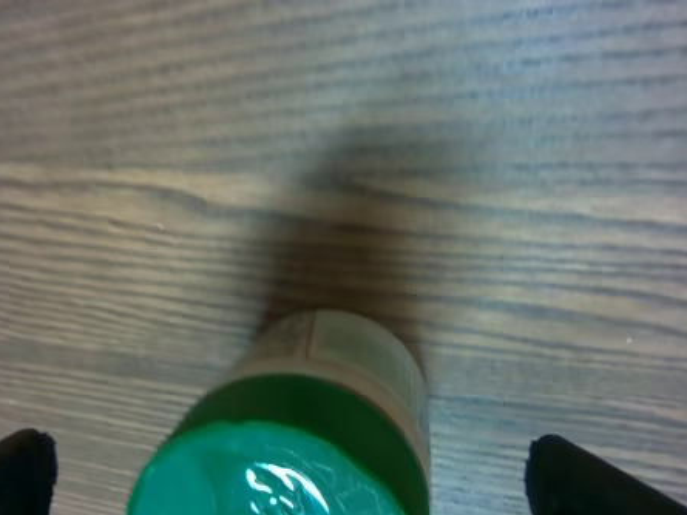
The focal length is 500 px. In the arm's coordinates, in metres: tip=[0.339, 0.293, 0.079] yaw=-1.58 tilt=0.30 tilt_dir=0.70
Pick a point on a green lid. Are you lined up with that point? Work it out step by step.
Green lid: at (249, 488)
Spot straight below the gripper: (300, 458)
Error right in the image ≈ -0.010 m
Error up in the image ≈ -0.007 m
Image right, in the arm's axes = (cos(yaw), sin(yaw)) = (cos(-1.58), sin(-1.58)) = (-0.009, -1.000)
Image up, in the arm's axes = (-sin(yaw), cos(yaw)) = (1.000, -0.009)
Move = error right × image right + error up × image up = -0.010 × (-0.009, -1.000) + (-0.007) × (1.000, -0.009) = (-0.007, 0.010) m
Target = tip + move = (0.339, 0.293) + (-0.007, 0.010) = (0.332, 0.303) m
Length of the move = √((-0.007)² + 0.010²) = 0.012 m
Lined up (within 0.02 m)? 0.012 < 0.02, so yes
